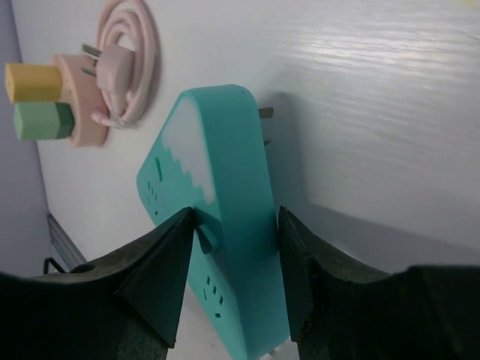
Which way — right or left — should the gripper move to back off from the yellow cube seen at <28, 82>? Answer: right
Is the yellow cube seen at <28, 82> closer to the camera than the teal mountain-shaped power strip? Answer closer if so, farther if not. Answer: farther
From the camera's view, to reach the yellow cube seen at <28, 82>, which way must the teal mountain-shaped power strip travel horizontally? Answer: left
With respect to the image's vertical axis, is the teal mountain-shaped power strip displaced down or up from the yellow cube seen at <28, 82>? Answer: down
